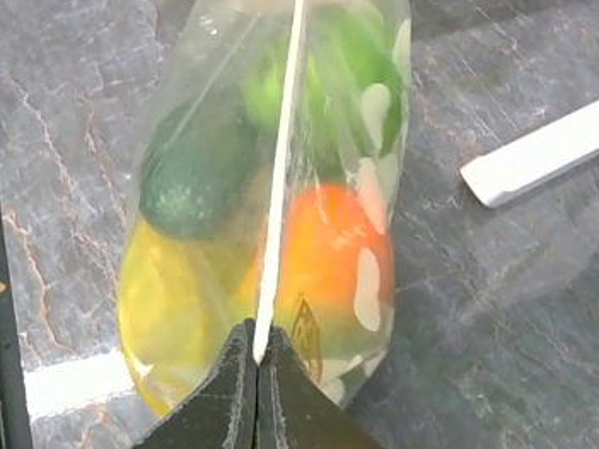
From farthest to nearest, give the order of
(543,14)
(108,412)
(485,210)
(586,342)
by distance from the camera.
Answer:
(543,14) → (485,210) → (586,342) → (108,412)

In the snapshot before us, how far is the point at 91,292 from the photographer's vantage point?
395mm

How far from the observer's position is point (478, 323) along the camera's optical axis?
15.88 inches

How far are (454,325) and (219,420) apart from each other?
0.33 metres

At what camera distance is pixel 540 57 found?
1.640 ft

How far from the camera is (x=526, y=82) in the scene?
19.23 inches

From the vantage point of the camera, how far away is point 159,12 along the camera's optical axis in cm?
49.7

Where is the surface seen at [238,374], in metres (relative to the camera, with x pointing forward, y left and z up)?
(0.112, 0.010, -0.025)

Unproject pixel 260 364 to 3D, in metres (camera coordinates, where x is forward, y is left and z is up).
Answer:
(0.121, 0.007, -0.026)

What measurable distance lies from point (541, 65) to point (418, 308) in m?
0.21

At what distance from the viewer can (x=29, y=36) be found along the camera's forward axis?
1.574 feet

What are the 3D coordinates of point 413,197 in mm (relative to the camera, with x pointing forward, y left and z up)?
(439, -74, 17)

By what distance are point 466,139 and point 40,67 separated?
302 mm

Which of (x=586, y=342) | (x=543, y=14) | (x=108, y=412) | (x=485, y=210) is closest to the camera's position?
(x=108, y=412)

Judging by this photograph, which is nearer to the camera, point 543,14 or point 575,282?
point 575,282

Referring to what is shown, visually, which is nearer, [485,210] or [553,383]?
[553,383]

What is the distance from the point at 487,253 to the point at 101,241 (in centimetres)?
24.1

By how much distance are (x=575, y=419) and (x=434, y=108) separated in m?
0.22

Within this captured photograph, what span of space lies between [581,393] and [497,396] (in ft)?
0.16

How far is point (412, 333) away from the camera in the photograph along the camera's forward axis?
398 mm

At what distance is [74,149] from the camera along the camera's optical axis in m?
0.44

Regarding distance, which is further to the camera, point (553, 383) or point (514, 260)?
point (514, 260)

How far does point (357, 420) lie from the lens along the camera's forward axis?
372mm
